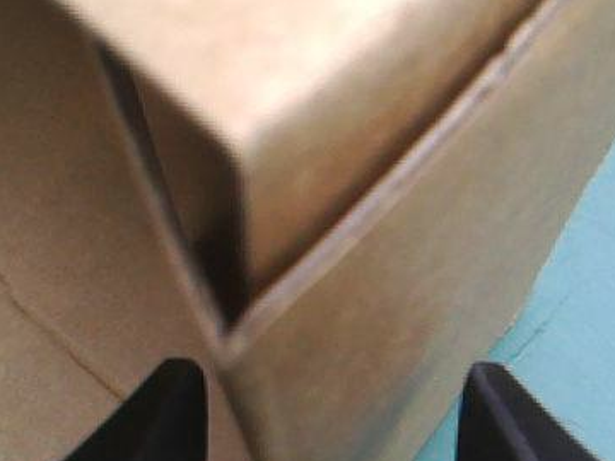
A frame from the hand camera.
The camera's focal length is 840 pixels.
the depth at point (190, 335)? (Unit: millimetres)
Depth: 248 millimetres.
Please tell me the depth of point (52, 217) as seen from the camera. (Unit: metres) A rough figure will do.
0.27 metres.
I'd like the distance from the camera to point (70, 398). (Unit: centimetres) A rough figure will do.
Depth: 24 centimetres.
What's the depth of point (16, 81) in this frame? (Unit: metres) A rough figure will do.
Point (16, 81) sits about 0.28 metres away.
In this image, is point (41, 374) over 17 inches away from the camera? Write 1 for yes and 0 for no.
0
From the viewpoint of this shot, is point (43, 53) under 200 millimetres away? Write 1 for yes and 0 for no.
0
